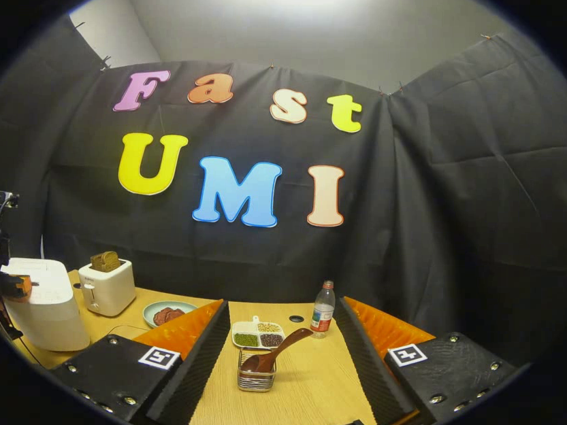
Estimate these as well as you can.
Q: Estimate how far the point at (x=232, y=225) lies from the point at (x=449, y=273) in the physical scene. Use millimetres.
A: Just about 870 millimetres.
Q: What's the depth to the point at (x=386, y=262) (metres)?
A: It's roughly 0.873 metres from the lens.
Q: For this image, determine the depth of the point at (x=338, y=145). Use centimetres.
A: 100.2 centimetres from the camera.
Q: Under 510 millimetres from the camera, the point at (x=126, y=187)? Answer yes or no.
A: no
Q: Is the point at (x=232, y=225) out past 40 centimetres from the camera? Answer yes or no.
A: yes
